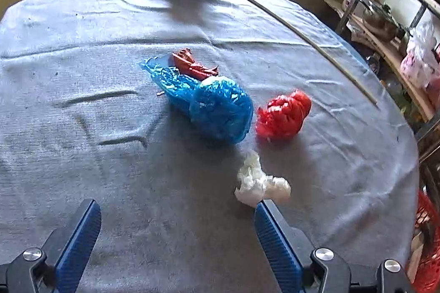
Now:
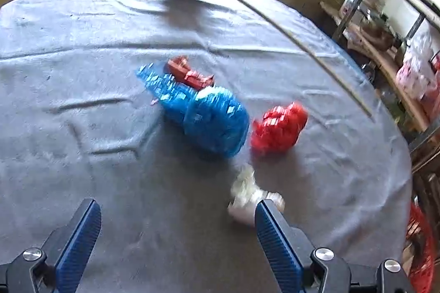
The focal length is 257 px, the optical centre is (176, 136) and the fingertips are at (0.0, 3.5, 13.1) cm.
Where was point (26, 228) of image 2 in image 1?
[35, 218]
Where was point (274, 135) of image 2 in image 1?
[278, 122]
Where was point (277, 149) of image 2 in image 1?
[281, 136]
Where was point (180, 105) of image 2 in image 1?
[185, 95]
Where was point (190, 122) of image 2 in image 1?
[196, 111]
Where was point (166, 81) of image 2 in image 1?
[170, 73]
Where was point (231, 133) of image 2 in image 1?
[235, 119]
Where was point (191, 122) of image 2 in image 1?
[196, 111]
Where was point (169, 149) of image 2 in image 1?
[176, 138]
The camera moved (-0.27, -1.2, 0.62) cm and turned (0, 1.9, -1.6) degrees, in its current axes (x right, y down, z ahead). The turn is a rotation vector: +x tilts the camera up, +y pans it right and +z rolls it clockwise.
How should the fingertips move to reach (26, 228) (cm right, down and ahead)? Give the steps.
Match in image 1: (35, 218)
Lens distortion: too large to triangulate
Depth by eye ≈ 19.6 cm
Right of the camera ≈ -13.8 cm
Down from the camera ≈ 8.5 cm
Offset = (right, down, depth) − fingertips = (-13.8, 8.5, 19.6) − (0.0, 3.5, 13.1) = (-13.8, 5.0, 6.5) cm
Between the fingers? no
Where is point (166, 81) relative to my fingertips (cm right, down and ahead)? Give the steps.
Match in image 1: (170, 73)
Lens distortion: small
Without the rotation = (170, 73) rotated by (0, -1.9, 1.6) degrees = (163, 73)
Disparity in y = 73 − 81 = -8 px, too small to triangulate
Depth by eye ≈ 28.0 cm
Right of the camera = (x − centre x) × depth / focal length = (166 − 176) × 28.0 / 257 = -1.1 cm
Down from the camera = (y − centre y) × depth / focal length = (81 − 136) × 28.0 / 257 = -6.0 cm
Offset = (right, down, depth) − fingertips = (-1.1, -6.0, 28.0) − (0.0, 3.5, 13.1) = (-1.1, -9.5, 14.9) cm
Between the fingers? no
